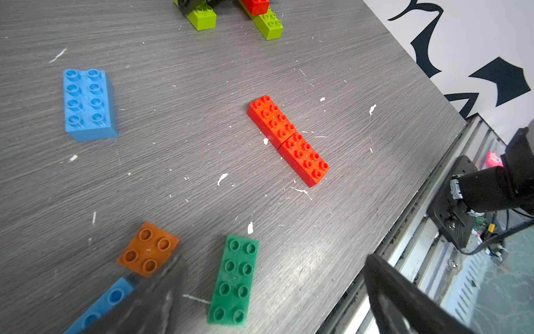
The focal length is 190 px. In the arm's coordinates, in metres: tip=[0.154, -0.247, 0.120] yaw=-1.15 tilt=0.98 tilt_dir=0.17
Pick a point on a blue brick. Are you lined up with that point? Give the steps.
Blue brick: pixel (88, 88)
Spot straight below the gripper: (238, 264)
Offset right in the image ~ -0.161 m
Offset up in the image ~ 0.145 m
Image right, in the arm's axes = (cos(yaw), sin(yaw)) = (cos(-1.15), sin(-1.15)) = (0.408, -0.913)
Image up, in the arm's axes = (-sin(yaw), cos(yaw)) = (0.913, 0.408)
Move = offset right * image right + offset up * image up = -0.161 * (0.408, -0.913) + 0.145 * (0.913, 0.408) = (0.067, 0.206) m
Target = tip + move = (0.154, -0.247) + (0.067, 0.206) = (0.221, -0.041) m
Length of the move = sqrt(0.067**2 + 0.206**2) = 0.217 m
Lined up (within 0.02 m)? 0.217 >= 0.02, so no
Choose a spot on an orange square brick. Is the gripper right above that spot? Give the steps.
Orange square brick: pixel (151, 247)
Spot straight below the gripper: (238, 264)
Offset right in the image ~ -0.073 m
Offset up in the image ~ 0.013 m
Image right, in the arm's axes = (cos(yaw), sin(yaw)) = (cos(-1.15), sin(-1.15)) = (0.408, -0.913)
Image up, in the arm's axes = (-sin(yaw), cos(yaw)) = (0.913, 0.408)
Move = offset right * image right + offset up * image up = -0.073 * (0.408, -0.913) + 0.013 * (0.913, 0.408) = (-0.018, 0.072) m
Target = tip + move = (0.154, -0.247) + (-0.018, 0.072) = (0.136, -0.175) m
Length of the move = sqrt((-0.018)**2 + 0.072**2) = 0.074 m
Lined up (within 0.02 m)? 0.074 >= 0.02, so no
